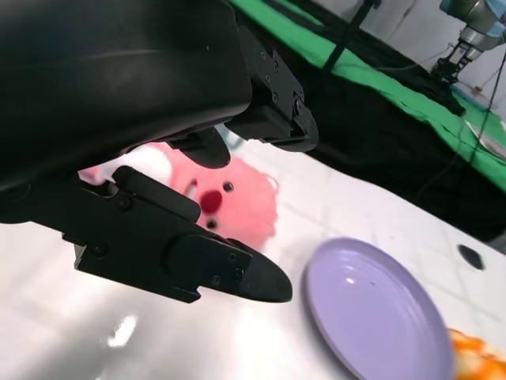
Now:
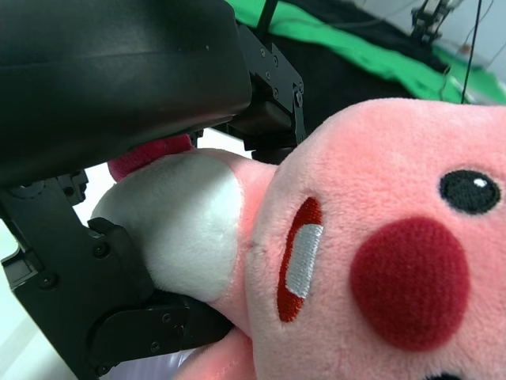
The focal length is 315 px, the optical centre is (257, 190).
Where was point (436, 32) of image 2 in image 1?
[455, 77]
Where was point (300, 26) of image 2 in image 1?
[355, 70]
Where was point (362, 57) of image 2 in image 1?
[401, 101]
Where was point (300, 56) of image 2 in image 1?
[353, 95]
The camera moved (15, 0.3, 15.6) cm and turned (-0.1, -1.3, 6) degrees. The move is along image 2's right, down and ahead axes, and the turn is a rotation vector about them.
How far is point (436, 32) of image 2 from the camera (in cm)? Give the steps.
In image 1: (455, 77)
Lens distortion: small
With the camera's turn undone = (455, 77) rotated by (0.1, 1.3, -6) degrees = (452, 54)
Parallax in y = 54 - 32 = 22 px
Pixels from centre = 54 - 190 = -136 px
Depth = (focal length × move down - pixels from centre × move ahead) / parallax = (315 × 0.3 - (-136) × 15.6) / 22 = (94.5 - (-2121.6)) / 22 = 2216.1 / 22 = 100.7 cm
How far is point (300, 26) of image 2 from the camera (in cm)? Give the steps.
In image 1: (355, 70)
Lens distortion: small
With the camera's turn undone = (355, 70) rotated by (0.1, 1.3, -6) degrees = (350, 59)
Parallax in x = 350 - 300 = 50 px
Pixels from centre = 350 - 257 = 93 px
Depth = (focal length × move right - pixels from centre × move ahead) / parallax = (315 × 15 - 93 × 15.6) / 50 = (4725 - 1450.8) / 50 = 3274.2 / 50 = 65.5 cm
